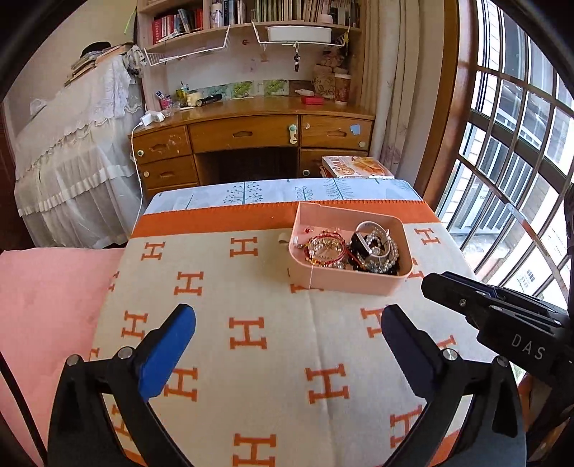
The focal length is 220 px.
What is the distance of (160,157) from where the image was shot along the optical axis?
90.1cm

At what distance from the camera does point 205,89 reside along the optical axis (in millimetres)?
1094

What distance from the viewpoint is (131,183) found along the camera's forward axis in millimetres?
979

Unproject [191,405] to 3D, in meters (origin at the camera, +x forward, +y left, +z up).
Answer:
(0.187, 0.109, -0.186)

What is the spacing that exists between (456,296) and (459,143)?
0.85 meters

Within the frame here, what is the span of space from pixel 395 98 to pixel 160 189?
4.081ft

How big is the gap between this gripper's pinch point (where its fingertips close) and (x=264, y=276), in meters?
0.19

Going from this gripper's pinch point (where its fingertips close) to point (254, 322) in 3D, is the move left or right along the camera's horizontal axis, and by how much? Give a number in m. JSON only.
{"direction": "left", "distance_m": 0.040}

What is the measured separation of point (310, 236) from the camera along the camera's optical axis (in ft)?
1.22

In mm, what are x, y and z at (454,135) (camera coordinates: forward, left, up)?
(582, -643, 411)

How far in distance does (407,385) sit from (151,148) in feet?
3.98

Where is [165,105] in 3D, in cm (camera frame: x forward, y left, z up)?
(100.2, 73.4, 84.0)

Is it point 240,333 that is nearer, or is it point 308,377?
point 308,377

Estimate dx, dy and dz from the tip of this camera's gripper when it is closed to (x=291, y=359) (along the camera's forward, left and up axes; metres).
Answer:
(0.104, -0.007, -0.100)

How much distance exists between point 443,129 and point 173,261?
923 mm

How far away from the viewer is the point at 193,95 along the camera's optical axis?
1021mm

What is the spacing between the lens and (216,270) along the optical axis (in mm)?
326

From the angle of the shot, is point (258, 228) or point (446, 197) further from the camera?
point (446, 197)

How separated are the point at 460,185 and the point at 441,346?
875 millimetres

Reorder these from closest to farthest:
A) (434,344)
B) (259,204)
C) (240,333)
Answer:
1. (434,344)
2. (240,333)
3. (259,204)

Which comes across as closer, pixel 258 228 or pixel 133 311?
pixel 133 311

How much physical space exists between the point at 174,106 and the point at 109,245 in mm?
995

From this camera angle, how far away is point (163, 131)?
80.9cm

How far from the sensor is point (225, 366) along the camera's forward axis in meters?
0.23

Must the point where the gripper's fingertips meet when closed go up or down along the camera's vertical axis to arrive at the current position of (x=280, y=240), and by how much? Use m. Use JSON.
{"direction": "up", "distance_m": 0.041}

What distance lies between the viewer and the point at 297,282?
305 mm

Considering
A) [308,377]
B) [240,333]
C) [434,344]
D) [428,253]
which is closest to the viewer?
[434,344]
